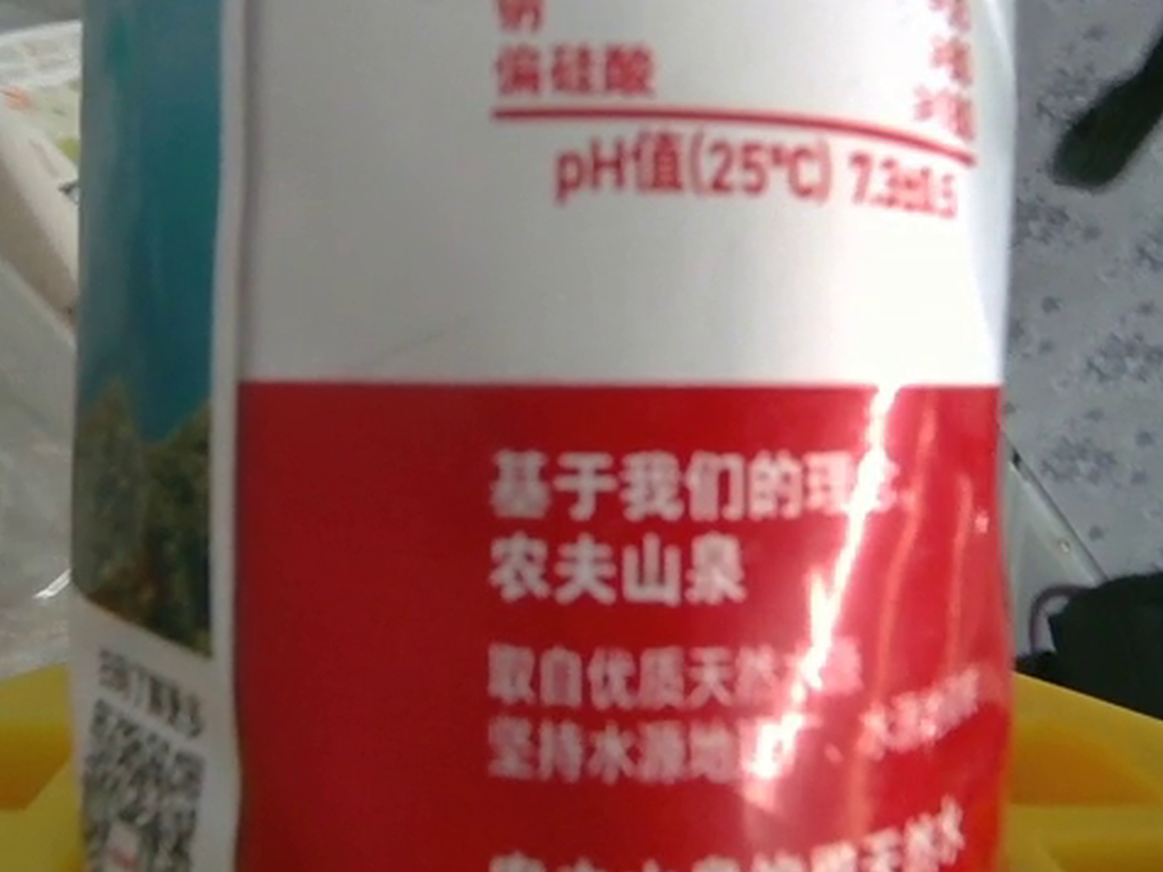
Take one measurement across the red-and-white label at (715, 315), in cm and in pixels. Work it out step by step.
True span ≈ 4.7 cm
Edges: (226, 311), (1001, 318)
Apparent span = sqrt((1001 - 226)^2 + (318 - 311)^2) = 775 px
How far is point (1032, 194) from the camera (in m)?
0.631
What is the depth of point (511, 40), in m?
0.050
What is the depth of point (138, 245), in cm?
5.6
